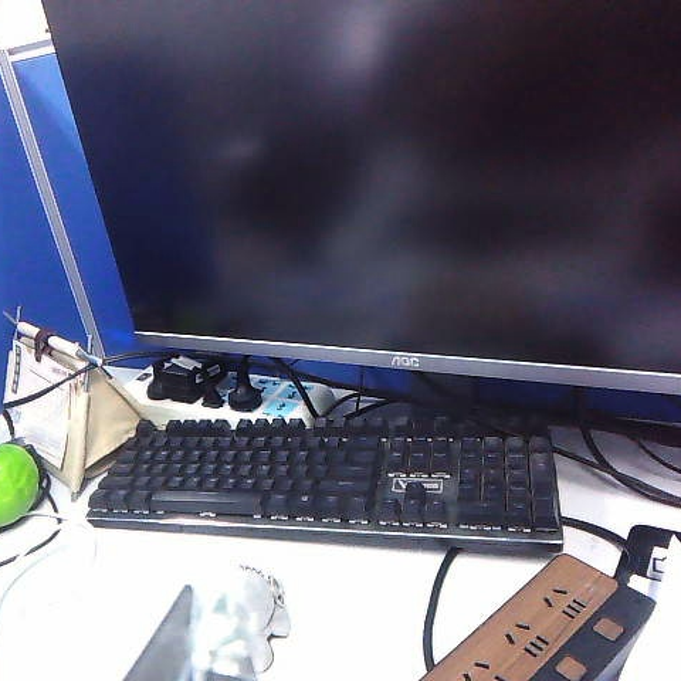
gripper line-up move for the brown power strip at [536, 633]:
Right 18.2cm, then down 29.6cm.
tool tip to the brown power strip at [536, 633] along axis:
19.7cm.
